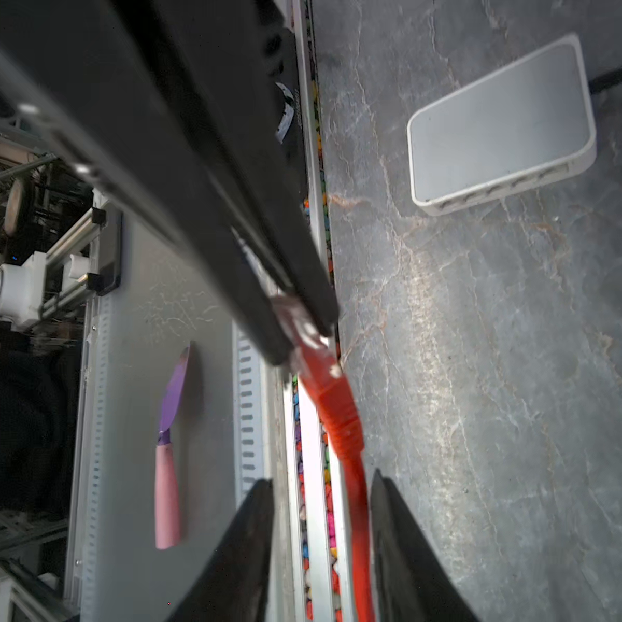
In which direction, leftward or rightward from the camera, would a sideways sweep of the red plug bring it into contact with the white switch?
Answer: Rightward.
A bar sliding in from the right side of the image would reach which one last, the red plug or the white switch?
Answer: The red plug.
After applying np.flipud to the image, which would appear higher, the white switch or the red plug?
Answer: The red plug.
